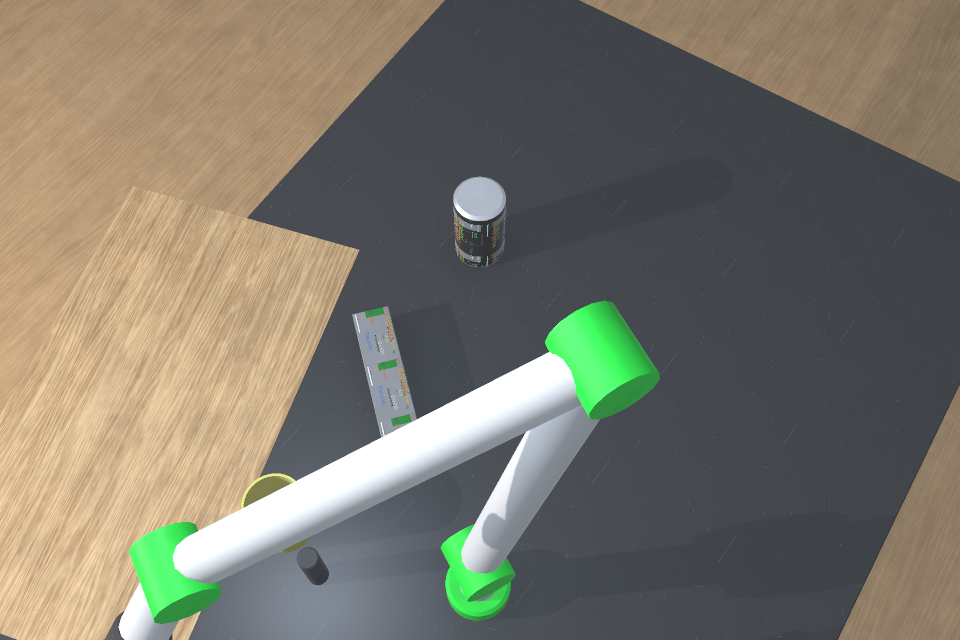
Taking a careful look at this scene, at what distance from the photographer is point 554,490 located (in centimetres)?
118.1

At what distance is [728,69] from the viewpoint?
2.28 meters

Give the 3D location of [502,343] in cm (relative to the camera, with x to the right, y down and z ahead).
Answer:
(2.9, 3.0, 126.9)

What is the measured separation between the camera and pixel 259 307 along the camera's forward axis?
4.240 feet

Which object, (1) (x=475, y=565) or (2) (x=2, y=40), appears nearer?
(1) (x=475, y=565)

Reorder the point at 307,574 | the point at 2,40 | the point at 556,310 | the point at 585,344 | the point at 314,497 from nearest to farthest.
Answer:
1. the point at 585,344
2. the point at 314,497
3. the point at 307,574
4. the point at 556,310
5. the point at 2,40

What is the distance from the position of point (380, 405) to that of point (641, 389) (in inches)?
22.60

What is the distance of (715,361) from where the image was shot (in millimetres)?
1258

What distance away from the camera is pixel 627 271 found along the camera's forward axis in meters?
1.32

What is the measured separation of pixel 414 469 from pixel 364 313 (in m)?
0.56

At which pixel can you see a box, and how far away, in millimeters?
(384, 369), 1213 millimeters

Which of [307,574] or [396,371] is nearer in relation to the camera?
[307,574]

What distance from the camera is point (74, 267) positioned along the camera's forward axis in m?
2.04

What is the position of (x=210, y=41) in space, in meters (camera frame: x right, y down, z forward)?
(-0.633, -0.654, 2.316)

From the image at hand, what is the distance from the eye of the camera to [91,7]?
93.07 inches

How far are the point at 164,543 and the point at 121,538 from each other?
41.9cm

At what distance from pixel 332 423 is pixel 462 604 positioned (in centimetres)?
28.1

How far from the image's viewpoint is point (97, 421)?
1.22 m
